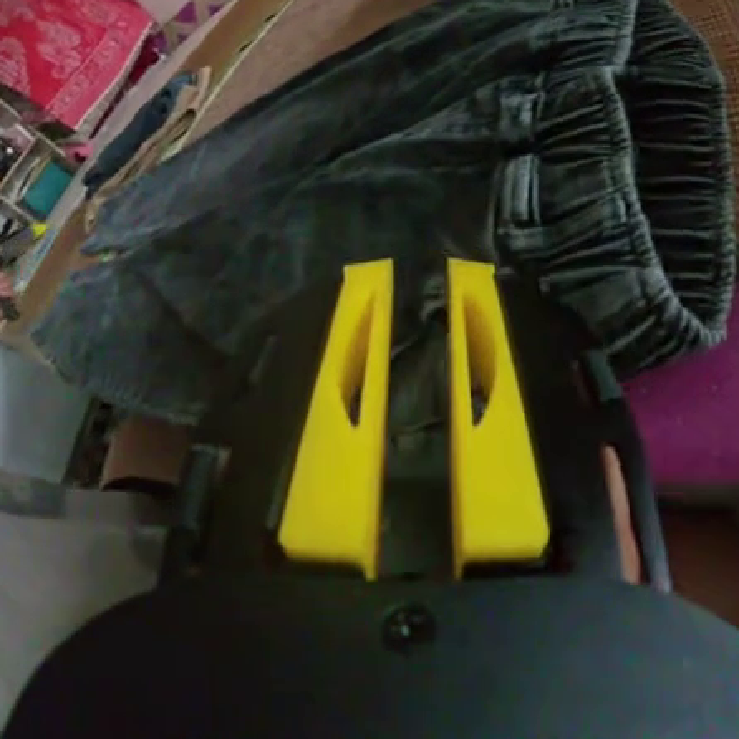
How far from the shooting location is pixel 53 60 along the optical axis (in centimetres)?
206.7

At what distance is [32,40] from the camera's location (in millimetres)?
1984

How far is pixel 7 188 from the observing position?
90.72 inches

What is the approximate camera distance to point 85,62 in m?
2.16

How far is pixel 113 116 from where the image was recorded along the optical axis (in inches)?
92.35

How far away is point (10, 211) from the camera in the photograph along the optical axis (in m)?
2.33

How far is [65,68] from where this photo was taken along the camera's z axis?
210.8cm

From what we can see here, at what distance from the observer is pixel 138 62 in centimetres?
238.5
